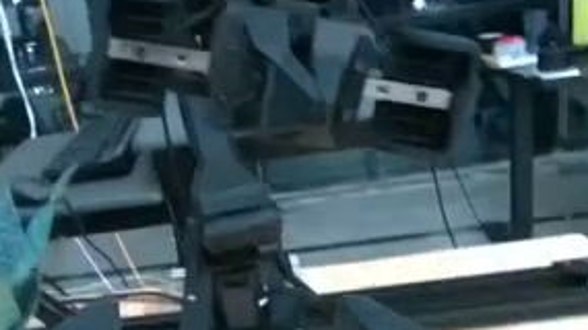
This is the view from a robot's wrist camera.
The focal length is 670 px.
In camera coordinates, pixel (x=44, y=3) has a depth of 3.5 m.
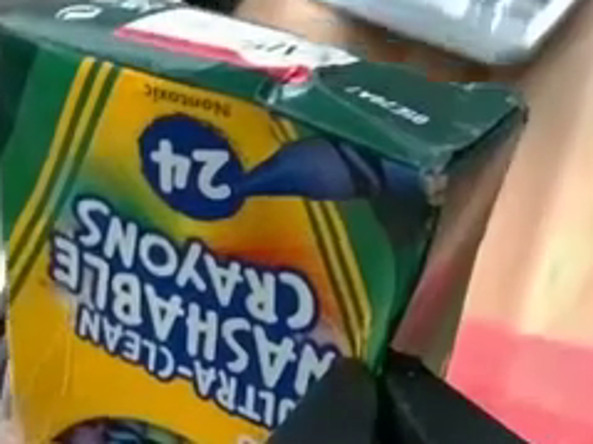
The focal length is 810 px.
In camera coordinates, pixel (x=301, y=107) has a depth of 0.1 m.
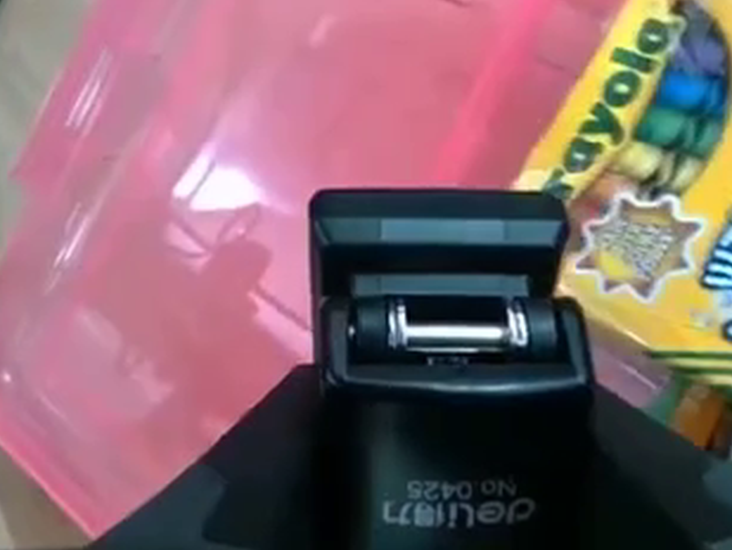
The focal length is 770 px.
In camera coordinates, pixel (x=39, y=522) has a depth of 0.3 m.
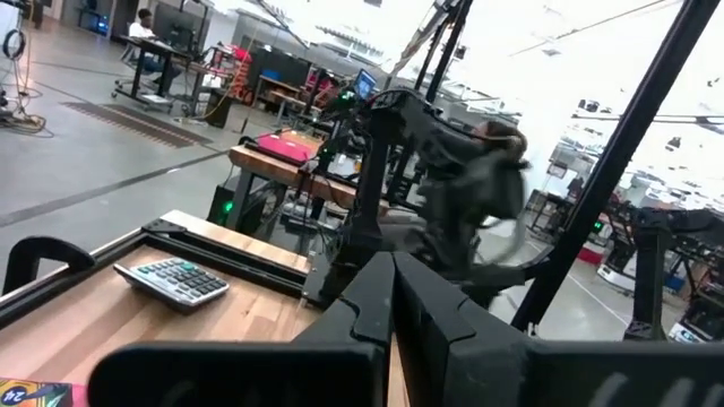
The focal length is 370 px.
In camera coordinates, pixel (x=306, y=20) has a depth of 4.7 m.
